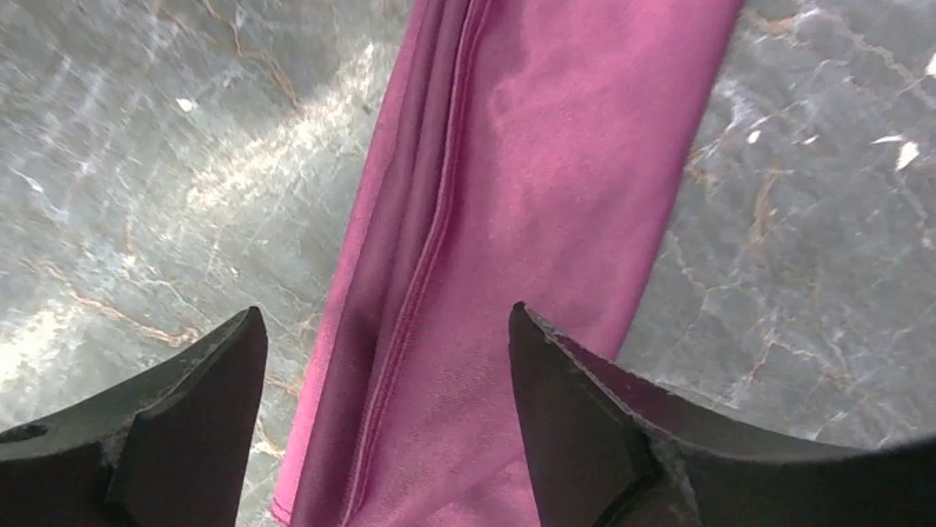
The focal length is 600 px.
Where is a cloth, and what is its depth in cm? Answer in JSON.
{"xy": [572, 21], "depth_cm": 16.8}
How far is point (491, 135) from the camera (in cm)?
17.3
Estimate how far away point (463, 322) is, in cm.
17.6
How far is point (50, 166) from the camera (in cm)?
21.0
